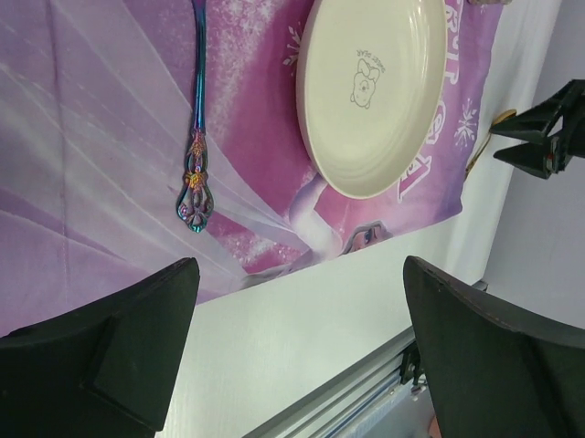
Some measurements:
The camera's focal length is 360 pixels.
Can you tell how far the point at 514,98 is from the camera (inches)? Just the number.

24.6

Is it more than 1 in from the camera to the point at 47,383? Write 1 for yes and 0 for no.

1

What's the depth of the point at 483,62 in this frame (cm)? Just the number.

47.5

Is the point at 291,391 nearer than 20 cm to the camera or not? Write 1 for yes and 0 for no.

0

